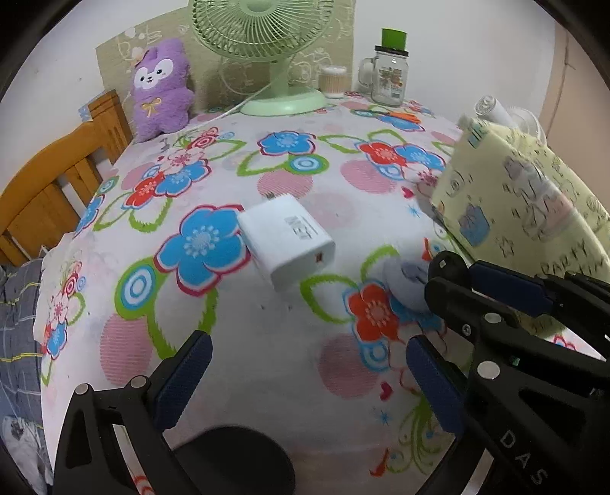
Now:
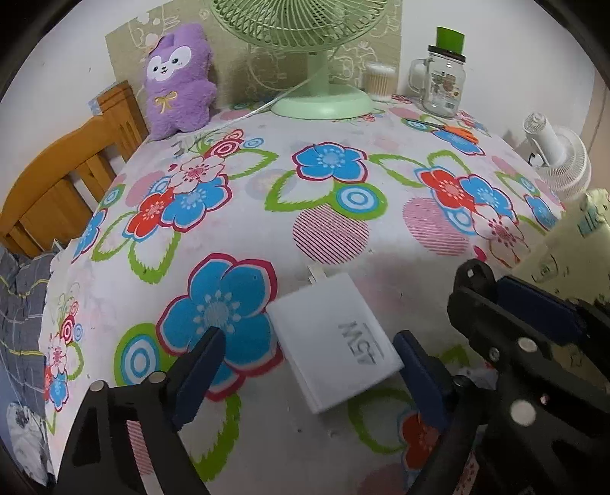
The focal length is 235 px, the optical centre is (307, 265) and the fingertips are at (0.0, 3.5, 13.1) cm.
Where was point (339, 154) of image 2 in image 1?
[294, 137]
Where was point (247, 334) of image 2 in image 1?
[224, 247]
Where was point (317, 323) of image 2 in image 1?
[270, 220]
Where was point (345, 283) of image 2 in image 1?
[290, 198]
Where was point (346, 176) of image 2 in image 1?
[298, 151]
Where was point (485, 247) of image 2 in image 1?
[413, 188]
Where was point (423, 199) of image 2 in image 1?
[359, 160]
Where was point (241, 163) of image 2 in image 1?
[217, 150]
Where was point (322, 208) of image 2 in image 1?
[279, 171]
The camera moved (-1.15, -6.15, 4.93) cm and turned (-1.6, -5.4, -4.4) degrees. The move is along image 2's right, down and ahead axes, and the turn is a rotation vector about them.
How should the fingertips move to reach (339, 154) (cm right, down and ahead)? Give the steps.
Same point in image 1: (294, 137)
Lens distortion: too large to triangulate
Depth by eye ≈ 22.5 cm
Right of the camera ≈ 3.4 cm
Down from the camera ≈ -11.7 cm
From the fingertips = (right, down, depth) − fingertips = (3.4, -11.7, 22.5) − (0.0, 3.5, 13.1) = (3.4, -15.2, 9.4) cm
Is that point where the fingertips would close? no
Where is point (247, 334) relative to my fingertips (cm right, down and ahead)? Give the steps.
Same point in image 1: (224, 247)
Lens distortion: small
With the camera's turn undone = (224, 247) rotated by (1.6, 5.4, 4.4) degrees = (250, 236)
Disparity in y = 236 − 334 = -98 px
Pixels from centre = 236 − 265 = -29 px
Depth = (focal length × move down − pixels from centre × move ahead) / disparity = (235 × (-6.15) − (-29) × 4.93) / (-98) = (-1445.25 − (-142.97)) / (-98) = -1302.28 / (-98) = 13.3 cm
Right of the camera ≈ -3.6 cm
Down from the camera ≈ 4.1 cm
From the fingertips = (right, down, depth) − fingertips = (-3.6, 4.1, 13.3) − (0.0, 3.5, 13.1) = (-3.6, 0.6, 0.2) cm
Is that point where the fingertips would close? maybe
